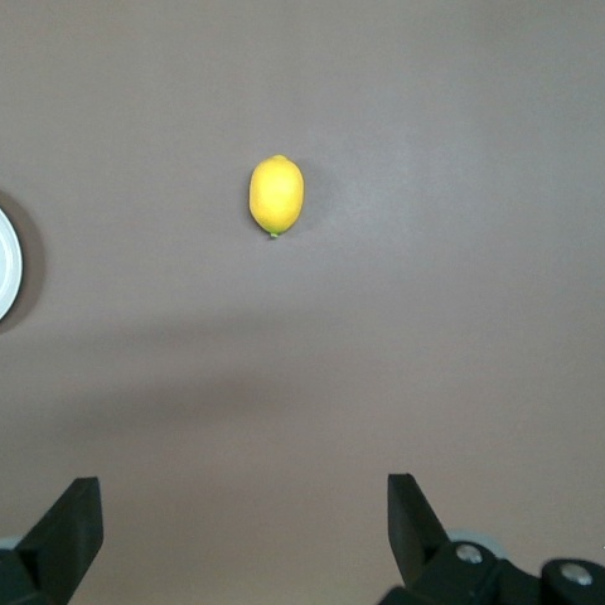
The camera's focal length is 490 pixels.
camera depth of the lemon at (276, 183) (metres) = 0.540
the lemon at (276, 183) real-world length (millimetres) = 91
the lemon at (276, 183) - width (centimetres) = 6.0
